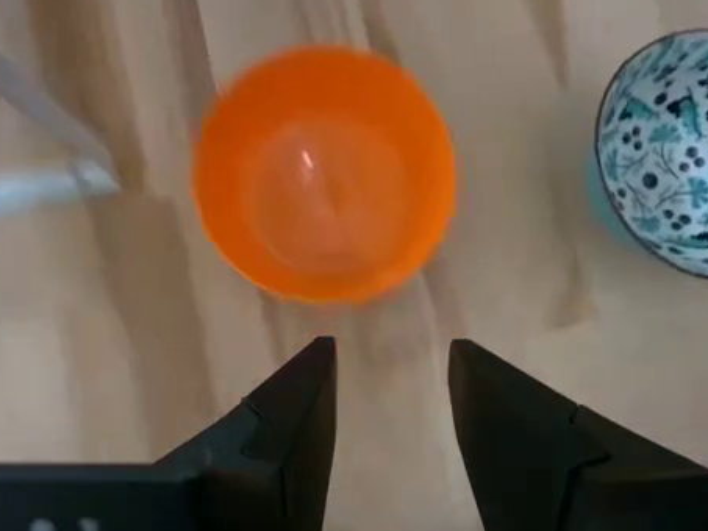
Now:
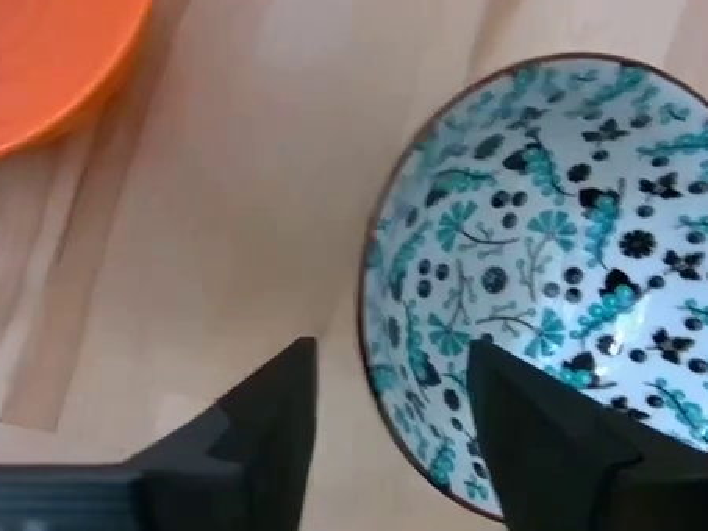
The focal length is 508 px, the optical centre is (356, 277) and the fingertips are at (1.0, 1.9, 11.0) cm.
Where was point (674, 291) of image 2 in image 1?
out of view
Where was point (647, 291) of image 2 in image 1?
out of view
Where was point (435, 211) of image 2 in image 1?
[602, 163]
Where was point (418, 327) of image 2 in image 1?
[631, 225]
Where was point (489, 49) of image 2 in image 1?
[563, 70]
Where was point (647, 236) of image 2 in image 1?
out of view
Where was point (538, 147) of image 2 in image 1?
[633, 100]
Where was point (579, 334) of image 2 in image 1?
out of view
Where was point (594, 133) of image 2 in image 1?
[660, 76]
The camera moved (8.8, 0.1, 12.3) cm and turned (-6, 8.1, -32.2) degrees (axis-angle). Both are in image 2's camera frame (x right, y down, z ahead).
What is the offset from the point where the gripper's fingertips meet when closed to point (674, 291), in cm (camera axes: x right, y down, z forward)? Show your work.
Same point in image 1: out of view, so can't triangulate
Depth ≈ 15.4 cm
Right of the camera ≈ 9.8 cm
Down from the camera ≈ 0.4 cm
Offset = (right, down, depth) - fingertips = (9.8, 0.4, 15.4) - (1.0, 1.9, 11.0) = (8.8, -1.5, 4.4) cm
Would the fingertips close on that exact spot? no
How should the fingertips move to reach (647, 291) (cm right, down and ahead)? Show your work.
Same point in image 1: out of view, so can't triangulate
Depth ≈ 16.0 cm
Right of the camera = (x - centre x) · depth / focal length = (647 - 356) · 16.0 / 508 = 9.2 cm
Down from the camera = (y - centre y) · depth / focal length = (291 - 277) · 16.0 / 508 = 0.4 cm
Offset = (right, down, depth) - fingertips = (9.2, 0.4, 16.0) - (1.0, 1.9, 11.0) = (8.2, -1.5, 5.0) cm
Would the fingertips close on that exact spot? no
